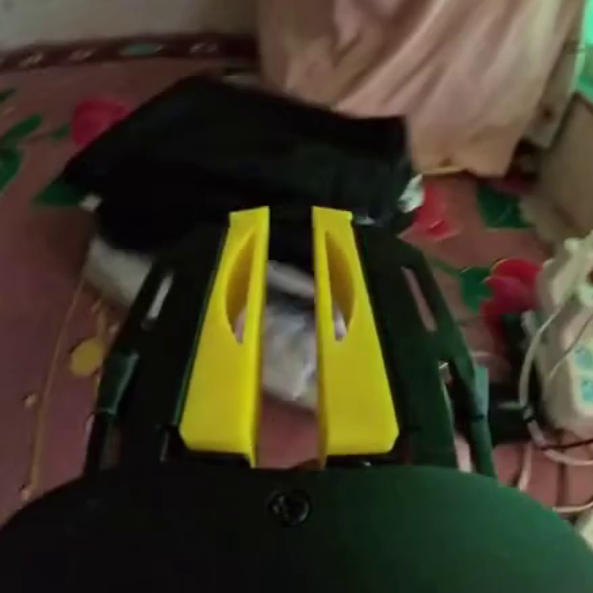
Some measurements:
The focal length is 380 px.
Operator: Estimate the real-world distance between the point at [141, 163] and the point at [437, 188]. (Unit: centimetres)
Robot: 68.5 cm
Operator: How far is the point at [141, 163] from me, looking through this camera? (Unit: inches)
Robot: 16.2 in
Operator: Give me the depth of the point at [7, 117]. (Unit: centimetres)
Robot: 94.0 cm
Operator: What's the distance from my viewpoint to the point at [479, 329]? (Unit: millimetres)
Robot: 613 mm
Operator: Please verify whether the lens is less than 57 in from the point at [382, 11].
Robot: Yes
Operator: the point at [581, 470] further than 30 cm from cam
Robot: Yes
